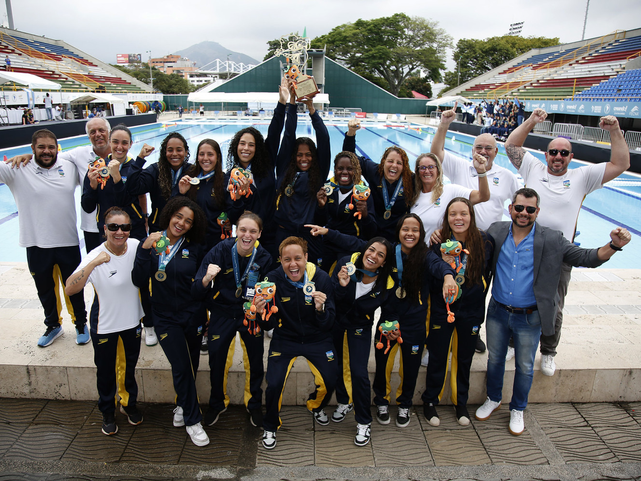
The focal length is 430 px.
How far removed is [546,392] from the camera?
3583 mm

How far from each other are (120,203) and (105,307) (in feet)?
3.32

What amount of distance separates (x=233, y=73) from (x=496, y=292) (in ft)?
219

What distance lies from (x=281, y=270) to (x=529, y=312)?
179 centimetres

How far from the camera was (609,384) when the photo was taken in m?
3.60

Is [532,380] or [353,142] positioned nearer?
[532,380]

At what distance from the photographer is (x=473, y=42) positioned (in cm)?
5283

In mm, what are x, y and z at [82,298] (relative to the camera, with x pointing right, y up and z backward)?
(-2125, -522, -3818)

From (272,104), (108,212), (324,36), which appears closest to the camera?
(108,212)

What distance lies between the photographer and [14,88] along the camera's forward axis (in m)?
22.5

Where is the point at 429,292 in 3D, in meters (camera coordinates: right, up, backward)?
(0.79, -0.38, -3.20)

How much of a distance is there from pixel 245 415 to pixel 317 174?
204 cm

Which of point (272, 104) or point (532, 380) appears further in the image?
point (272, 104)

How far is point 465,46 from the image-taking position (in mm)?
53056

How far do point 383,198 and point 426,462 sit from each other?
1.97 metres

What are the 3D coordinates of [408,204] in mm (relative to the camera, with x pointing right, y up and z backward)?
(720, 296, -3566)

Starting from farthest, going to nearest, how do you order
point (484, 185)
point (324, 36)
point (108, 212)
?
point (324, 36)
point (484, 185)
point (108, 212)

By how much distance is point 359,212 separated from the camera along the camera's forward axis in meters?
3.48

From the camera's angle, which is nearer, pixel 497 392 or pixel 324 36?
pixel 497 392

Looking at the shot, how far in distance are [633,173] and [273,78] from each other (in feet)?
119

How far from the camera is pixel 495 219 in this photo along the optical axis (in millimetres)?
3705

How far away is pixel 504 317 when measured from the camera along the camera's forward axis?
10.5ft

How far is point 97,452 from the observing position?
2910 mm
